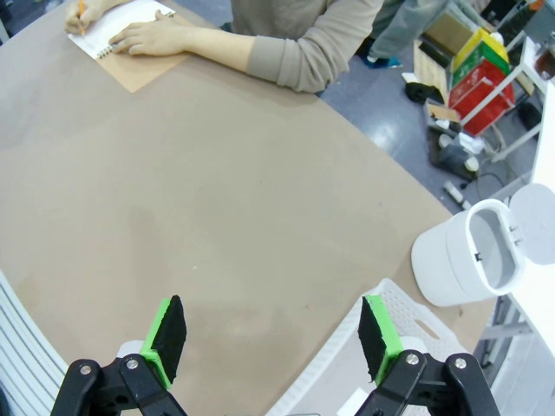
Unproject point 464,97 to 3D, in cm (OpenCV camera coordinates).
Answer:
(122.0, -77.4, 170.8)

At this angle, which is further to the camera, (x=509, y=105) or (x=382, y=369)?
(x=509, y=105)

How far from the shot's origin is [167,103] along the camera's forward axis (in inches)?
19.03

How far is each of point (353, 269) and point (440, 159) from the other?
1.572m

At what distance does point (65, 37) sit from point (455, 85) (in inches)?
91.43

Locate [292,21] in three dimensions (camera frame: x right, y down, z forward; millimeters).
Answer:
(30, -392, 551)

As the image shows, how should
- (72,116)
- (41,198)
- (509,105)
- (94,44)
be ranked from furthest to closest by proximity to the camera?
(509,105), (94,44), (72,116), (41,198)

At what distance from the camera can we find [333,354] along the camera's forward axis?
0.350 m

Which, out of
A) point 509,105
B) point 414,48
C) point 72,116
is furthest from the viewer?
point 414,48

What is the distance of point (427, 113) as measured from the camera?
1.778 m

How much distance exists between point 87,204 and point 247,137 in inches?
10.59

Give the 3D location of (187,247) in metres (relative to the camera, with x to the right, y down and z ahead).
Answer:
(-0.122, 0.043, 0.414)

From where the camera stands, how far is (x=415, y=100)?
1.849 meters

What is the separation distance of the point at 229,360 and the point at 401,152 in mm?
1631

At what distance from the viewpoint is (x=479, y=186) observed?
1.745m

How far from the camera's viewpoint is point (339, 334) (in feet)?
1.243

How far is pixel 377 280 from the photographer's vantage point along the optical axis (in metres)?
0.452

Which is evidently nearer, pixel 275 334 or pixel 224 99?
pixel 275 334

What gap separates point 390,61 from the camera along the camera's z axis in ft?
6.267

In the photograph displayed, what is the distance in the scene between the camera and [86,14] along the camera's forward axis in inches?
17.77

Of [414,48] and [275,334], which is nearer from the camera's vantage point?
[275,334]

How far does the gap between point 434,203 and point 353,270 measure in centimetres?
21.4

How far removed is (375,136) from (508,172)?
115.6cm
